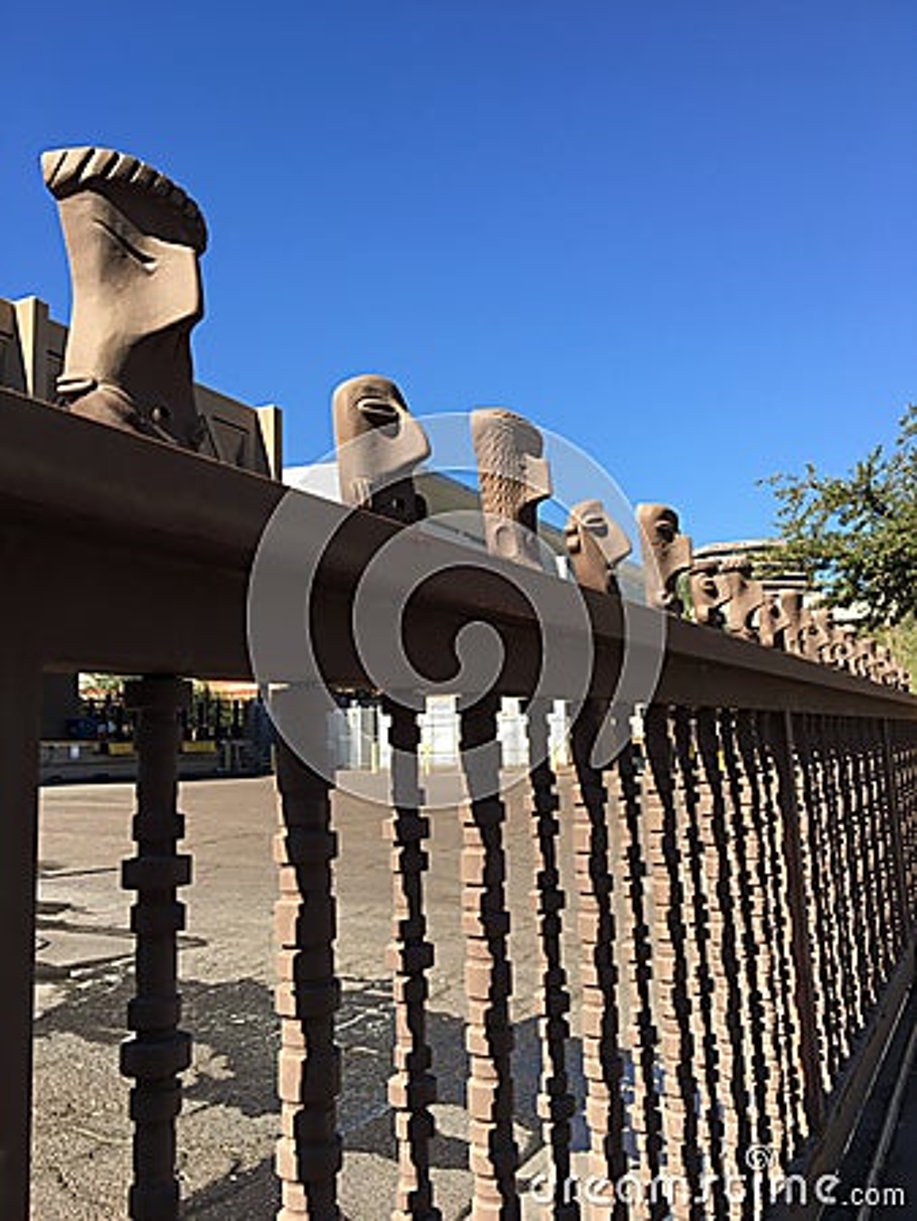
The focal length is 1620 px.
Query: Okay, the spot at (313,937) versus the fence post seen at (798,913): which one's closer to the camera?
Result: The spot at (313,937)
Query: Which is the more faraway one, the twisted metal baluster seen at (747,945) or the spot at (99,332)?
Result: The twisted metal baluster seen at (747,945)
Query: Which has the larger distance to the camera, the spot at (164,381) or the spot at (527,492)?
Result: The spot at (527,492)
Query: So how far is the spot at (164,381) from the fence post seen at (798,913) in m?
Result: 2.61 metres
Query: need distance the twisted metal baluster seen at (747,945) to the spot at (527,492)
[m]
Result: 1.45 metres
